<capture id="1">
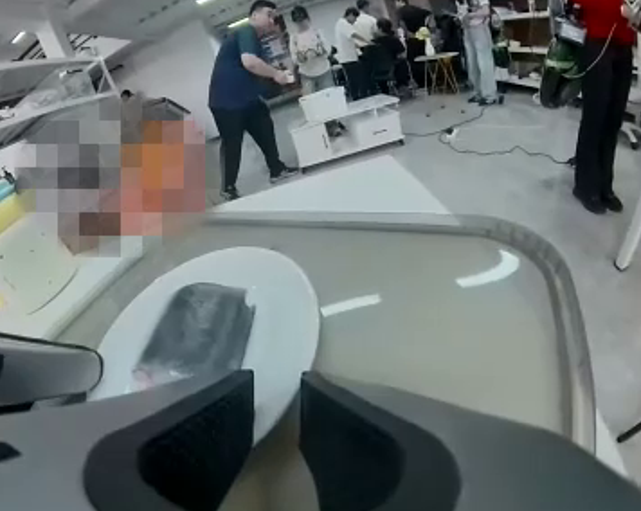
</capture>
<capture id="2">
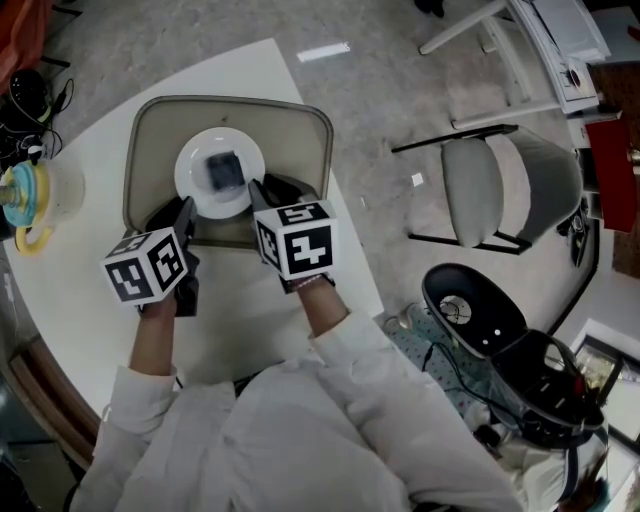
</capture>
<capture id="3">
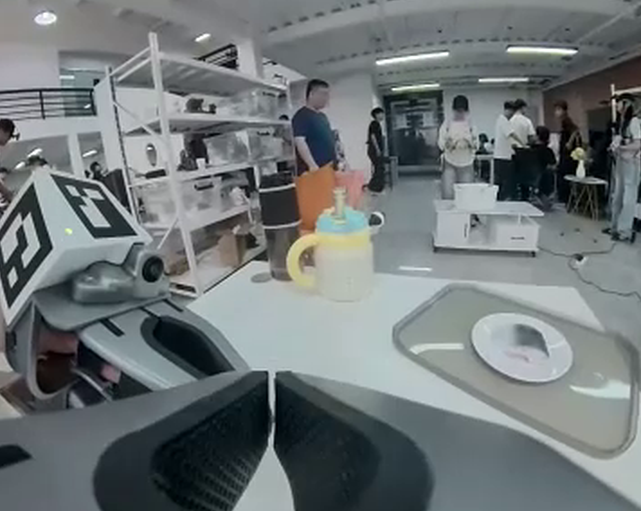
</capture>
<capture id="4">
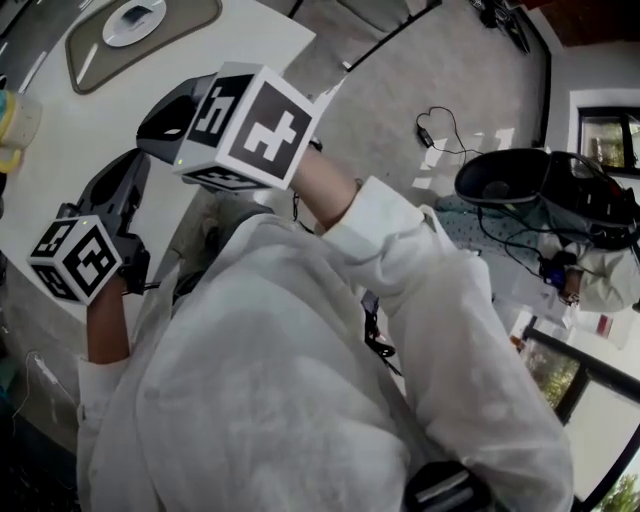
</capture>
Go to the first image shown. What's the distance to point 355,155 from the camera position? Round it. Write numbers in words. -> Two hundred fifty-four centimetres.
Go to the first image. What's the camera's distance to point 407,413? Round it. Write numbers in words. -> Eight centimetres.
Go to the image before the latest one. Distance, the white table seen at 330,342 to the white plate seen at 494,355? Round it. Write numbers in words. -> Twenty-four centimetres.
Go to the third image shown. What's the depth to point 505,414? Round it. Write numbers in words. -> Twenty-seven centimetres.
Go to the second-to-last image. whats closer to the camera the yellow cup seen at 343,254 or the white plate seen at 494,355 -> The white plate.
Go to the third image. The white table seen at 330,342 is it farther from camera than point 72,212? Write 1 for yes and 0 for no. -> 1
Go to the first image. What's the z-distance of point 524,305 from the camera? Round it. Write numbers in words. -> Nineteen centimetres.
